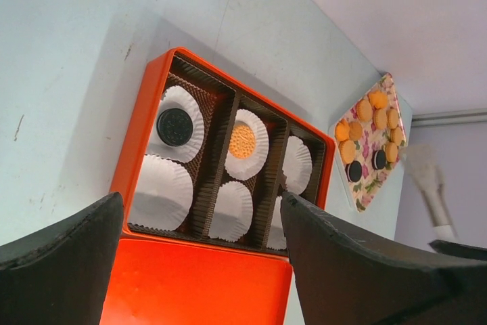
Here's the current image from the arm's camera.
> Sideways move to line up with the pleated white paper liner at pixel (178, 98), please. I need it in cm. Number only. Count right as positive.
-3.0
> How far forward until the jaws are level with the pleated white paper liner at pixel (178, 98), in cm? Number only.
20.5
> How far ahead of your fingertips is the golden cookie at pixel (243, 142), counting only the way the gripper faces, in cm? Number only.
20.5
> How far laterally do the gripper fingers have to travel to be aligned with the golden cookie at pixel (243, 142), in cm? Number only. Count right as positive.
5.8
